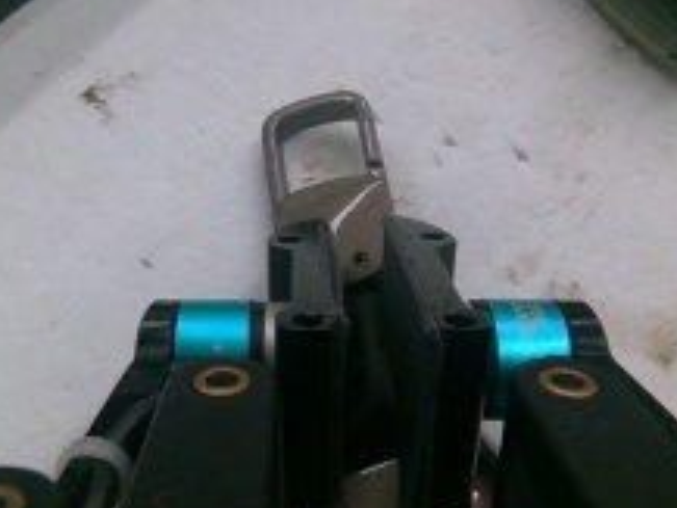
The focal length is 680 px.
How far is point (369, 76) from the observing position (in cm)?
14.9

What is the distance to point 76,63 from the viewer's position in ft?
0.483

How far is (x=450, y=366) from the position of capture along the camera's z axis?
0.253ft

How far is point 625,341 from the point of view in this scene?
0.384 feet

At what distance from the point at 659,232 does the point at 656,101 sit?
3.5cm

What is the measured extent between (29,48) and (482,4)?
10.5 centimetres

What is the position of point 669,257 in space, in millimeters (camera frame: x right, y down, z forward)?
(60, 1, 127)

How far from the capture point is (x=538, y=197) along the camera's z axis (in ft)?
0.435

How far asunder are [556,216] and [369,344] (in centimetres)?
5.4

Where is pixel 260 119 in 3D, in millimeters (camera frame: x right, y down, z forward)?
(-16, -28, 140)

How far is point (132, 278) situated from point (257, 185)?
30mm

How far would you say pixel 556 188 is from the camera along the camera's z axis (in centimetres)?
13.4

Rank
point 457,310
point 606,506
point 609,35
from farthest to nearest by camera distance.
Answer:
1. point 609,35
2. point 457,310
3. point 606,506

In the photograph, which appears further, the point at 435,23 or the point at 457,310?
the point at 435,23

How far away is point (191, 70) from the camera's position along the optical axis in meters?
0.148

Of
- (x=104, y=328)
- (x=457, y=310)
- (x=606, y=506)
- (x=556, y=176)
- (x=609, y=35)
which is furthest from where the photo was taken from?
(x=609, y=35)

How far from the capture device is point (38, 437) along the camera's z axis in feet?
0.338

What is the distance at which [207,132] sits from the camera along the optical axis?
5.44 inches

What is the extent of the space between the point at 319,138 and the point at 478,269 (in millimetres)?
42

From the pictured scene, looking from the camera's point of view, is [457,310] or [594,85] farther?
[594,85]

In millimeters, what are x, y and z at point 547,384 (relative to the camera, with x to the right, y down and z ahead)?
(22, 14, 73)

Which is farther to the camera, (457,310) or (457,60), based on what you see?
(457,60)
